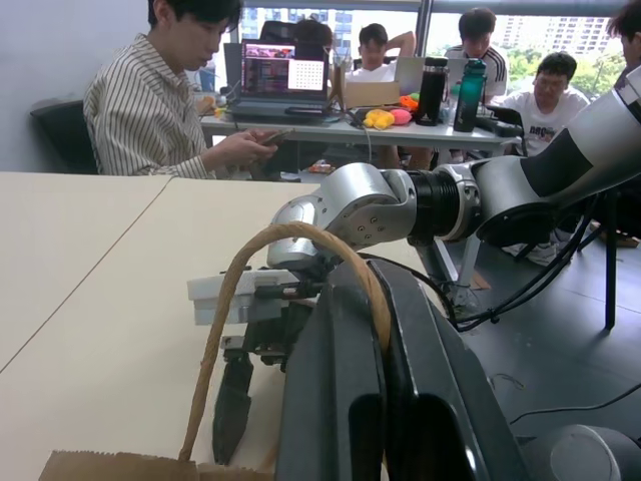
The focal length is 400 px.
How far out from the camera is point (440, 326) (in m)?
0.07

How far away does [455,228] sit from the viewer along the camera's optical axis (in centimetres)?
34.0

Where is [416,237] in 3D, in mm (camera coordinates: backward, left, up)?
(-346, -84, 4)

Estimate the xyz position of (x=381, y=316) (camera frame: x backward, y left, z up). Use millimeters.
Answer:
(-70, -11, -13)

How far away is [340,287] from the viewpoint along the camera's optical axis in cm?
7.5

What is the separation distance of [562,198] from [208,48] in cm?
83.4

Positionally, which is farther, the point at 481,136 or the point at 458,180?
the point at 481,136

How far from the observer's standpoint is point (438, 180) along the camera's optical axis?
0.34 meters

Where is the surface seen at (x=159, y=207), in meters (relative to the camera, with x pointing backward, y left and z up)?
(-0.686, 0.280, 0.060)

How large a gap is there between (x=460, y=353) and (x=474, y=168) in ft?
1.08

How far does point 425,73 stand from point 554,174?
0.92 metres

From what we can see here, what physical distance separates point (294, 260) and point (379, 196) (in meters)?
0.09

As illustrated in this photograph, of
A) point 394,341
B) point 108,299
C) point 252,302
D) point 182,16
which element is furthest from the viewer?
point 182,16

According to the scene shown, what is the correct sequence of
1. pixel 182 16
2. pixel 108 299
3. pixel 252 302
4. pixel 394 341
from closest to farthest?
pixel 394 341 → pixel 252 302 → pixel 108 299 → pixel 182 16

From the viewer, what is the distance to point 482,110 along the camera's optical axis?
1173 millimetres

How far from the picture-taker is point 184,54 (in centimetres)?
88.3

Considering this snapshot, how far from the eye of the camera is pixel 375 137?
1.09 m

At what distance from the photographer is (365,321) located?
0.219 feet

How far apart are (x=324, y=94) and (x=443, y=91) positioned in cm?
35.4

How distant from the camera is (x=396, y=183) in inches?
12.96

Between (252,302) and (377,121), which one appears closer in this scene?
(252,302)

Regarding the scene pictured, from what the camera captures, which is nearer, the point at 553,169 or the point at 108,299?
the point at 553,169

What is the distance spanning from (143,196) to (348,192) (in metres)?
0.57
